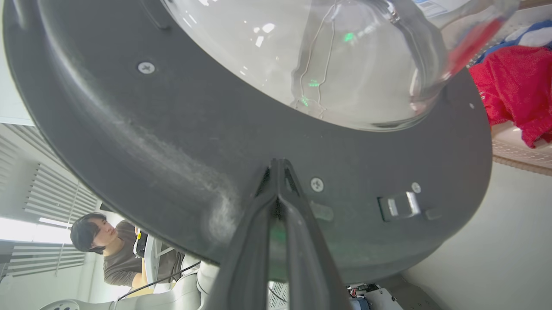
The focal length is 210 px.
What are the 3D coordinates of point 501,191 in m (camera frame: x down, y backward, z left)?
(0.079, -0.415, -0.466)

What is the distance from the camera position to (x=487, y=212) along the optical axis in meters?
0.433

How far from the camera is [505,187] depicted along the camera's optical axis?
16.09 inches

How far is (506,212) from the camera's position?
1.326 feet

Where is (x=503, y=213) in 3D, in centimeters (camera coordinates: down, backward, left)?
(12.2, -40.8, -46.4)

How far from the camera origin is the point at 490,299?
0.407 metres

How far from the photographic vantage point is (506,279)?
0.389 meters

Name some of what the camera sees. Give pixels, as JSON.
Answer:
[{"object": "latch", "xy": [399, 206]}]

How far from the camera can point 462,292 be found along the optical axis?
1.507 ft

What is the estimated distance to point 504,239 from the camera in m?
0.402

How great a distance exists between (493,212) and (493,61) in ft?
1.002

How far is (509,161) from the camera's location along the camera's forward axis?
1.316ft

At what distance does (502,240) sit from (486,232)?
3.0cm
